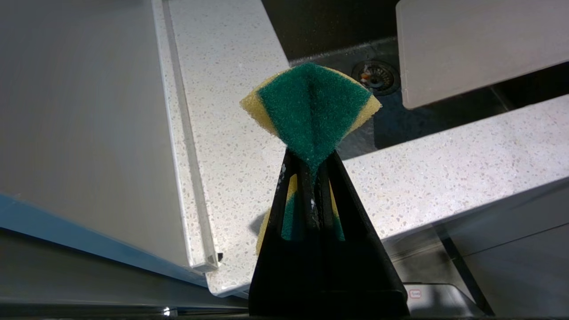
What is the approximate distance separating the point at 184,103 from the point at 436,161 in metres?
0.324

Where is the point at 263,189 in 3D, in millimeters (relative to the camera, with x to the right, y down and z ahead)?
(-24, 32, 338)

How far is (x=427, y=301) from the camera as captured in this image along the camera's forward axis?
2.521ft

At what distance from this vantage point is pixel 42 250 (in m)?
0.138

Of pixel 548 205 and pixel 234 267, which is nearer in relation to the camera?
pixel 234 267

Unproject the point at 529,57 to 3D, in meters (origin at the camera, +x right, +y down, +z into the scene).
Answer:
(0.310, -0.132, 0.362)

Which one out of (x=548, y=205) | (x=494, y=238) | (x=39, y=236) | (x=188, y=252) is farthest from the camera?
(x=494, y=238)

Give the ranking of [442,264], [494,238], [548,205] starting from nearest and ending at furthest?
[548,205] < [494,238] < [442,264]

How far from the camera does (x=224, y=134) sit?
374mm

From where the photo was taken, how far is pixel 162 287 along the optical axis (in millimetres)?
239

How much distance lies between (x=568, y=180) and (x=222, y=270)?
1.382 feet

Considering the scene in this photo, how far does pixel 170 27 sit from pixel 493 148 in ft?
1.589

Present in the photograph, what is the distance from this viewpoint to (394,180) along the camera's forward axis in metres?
0.342

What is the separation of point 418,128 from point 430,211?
0.348 m

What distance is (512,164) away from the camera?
1.139ft

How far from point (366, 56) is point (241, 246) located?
24.20 inches

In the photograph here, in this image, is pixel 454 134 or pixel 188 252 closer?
pixel 188 252

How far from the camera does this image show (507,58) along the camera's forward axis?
374mm

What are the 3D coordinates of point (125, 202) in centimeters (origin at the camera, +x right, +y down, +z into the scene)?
(-10.3, 2.6, 18.8)

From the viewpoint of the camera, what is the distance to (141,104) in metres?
0.267

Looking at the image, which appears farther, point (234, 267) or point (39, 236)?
point (234, 267)

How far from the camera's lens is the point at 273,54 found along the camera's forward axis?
1.452 feet

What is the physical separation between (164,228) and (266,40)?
34.0 centimetres
